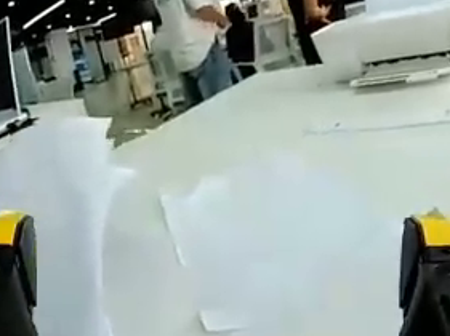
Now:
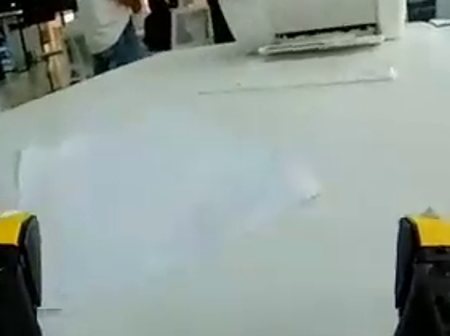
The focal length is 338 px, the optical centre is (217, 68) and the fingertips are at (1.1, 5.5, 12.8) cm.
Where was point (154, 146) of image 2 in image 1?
[276, 194]
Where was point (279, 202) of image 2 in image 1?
[379, 246]
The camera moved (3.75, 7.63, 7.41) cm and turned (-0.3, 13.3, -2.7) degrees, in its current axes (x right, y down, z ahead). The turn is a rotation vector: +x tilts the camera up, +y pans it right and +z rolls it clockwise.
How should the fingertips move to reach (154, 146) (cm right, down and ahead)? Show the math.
In image 1: (276, 194)
Lens distortion: too large to triangulate
Depth: about 33.3 cm
Right of the camera: about -6.4 cm
Down from the camera: about 7.9 cm
From the fingertips = (right, down, depth) - fingertips = (-6.4, 7.9, 33.3) - (1.1, 5.5, 12.8) = (-7.5, 2.4, 20.5) cm
Between the fingers? no
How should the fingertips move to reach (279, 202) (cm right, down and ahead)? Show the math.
In image 1: (379, 246)
Lens distortion: too large to triangulate
Depth: about 19.8 cm
Right of the camera: about 3.9 cm
Down from the camera: about 8.4 cm
From the fingertips = (right, down, depth) - fingertips = (3.9, 8.4, 19.8) - (1.1, 5.5, 12.8) = (2.8, 2.9, 7.0) cm
Between the fingers? no
